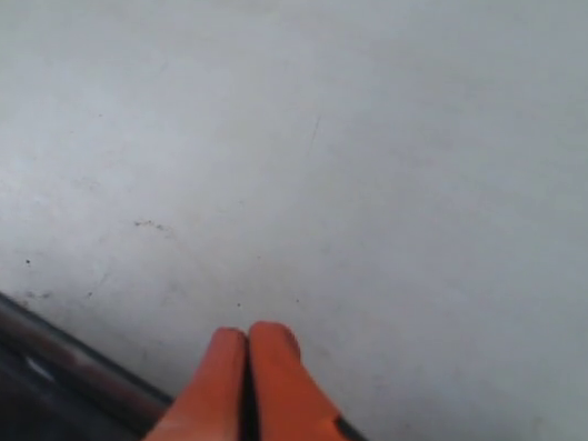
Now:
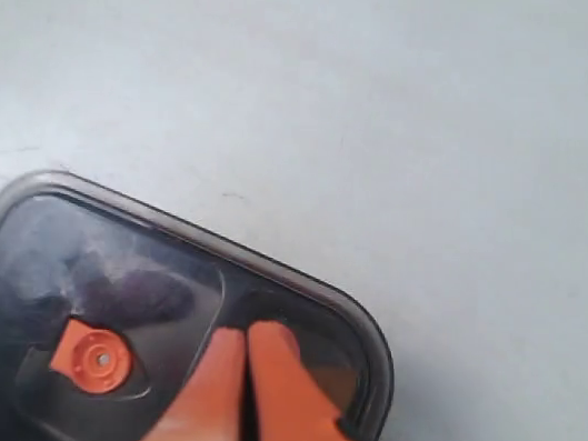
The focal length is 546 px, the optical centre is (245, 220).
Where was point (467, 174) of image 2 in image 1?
[539, 156]
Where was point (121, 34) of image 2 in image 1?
out of view
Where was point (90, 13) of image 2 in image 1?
out of view
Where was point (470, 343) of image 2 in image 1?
out of view
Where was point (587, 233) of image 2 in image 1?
out of view
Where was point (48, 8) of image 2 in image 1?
out of view
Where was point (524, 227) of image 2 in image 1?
out of view
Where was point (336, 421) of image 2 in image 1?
on the gripper
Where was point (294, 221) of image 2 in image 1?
[250, 241]
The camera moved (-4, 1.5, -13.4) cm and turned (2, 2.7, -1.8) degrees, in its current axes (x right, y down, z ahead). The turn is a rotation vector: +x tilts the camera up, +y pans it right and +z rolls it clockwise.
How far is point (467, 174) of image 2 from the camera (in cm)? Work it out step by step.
In image 1: (539, 156)
Lens distortion: small
Corrected for the turn = (539, 156) rotated by (-2, -2.7, 1.8) degrees = (507, 185)
Disparity in x = 507 - 467 = 40 px
Pixels from centre = 507 - 245 = 262 px
Depth = (focal length * move right - pixels from centre * move ahead) / disparity = (546 * (-4) - 262 * (-13.4)) / 40 = (-2184 - (-3510.8)) / 40 = 1326.8 / 40 = 33.2 cm
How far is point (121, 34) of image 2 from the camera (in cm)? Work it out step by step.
In image 1: out of view, so can't triangulate
Depth: about 41.3 cm
